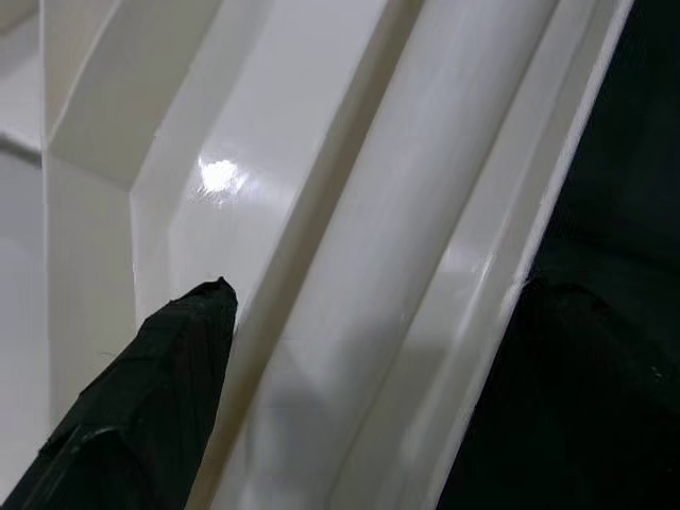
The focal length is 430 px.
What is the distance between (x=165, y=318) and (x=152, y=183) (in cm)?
11.6

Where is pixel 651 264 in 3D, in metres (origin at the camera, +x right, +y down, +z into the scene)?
(0.079, 0.003, 0.109)

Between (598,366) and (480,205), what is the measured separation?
1.69 inches

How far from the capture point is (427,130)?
0.341ft

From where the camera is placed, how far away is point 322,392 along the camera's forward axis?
10.0 cm

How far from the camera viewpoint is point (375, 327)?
100 millimetres

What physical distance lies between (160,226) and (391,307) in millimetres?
115

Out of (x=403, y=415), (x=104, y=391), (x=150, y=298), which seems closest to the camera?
(x=104, y=391)

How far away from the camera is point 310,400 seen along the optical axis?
10.0 cm

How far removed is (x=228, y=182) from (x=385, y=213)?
85mm

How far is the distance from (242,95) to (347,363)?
12.2 centimetres

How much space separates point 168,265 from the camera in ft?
0.547

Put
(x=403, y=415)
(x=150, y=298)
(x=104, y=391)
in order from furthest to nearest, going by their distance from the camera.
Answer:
(x=150, y=298) → (x=403, y=415) → (x=104, y=391)

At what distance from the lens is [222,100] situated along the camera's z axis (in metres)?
0.177

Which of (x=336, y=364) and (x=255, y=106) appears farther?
(x=255, y=106)

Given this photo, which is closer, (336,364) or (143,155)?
(336,364)

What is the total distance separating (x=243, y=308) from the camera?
117mm

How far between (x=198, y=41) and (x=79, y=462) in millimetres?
173

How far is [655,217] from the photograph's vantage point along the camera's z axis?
110 mm

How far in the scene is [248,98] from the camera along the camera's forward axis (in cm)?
16.9

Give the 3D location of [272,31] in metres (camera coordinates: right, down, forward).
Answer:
(-0.027, -0.086, 0.167)

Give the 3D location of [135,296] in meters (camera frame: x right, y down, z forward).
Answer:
(-0.080, 0.018, 0.166)

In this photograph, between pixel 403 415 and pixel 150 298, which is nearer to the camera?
pixel 403 415
